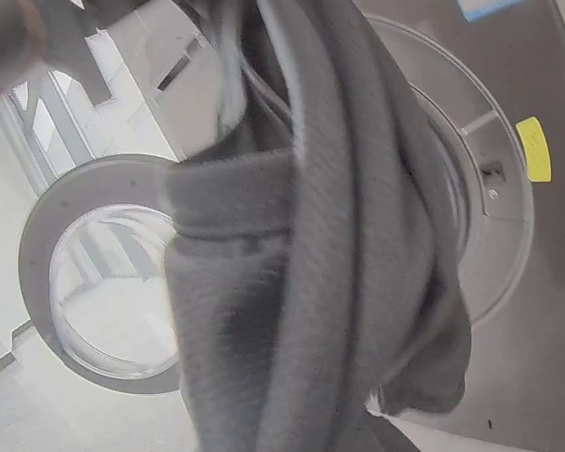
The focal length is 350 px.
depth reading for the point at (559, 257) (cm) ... 29
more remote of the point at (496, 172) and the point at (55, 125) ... point at (55, 125)
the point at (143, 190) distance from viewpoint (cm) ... 53
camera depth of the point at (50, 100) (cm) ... 229
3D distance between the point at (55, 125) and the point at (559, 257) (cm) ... 303
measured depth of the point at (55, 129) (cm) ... 244
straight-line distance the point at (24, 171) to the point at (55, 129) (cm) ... 124
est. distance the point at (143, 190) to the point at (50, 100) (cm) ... 256
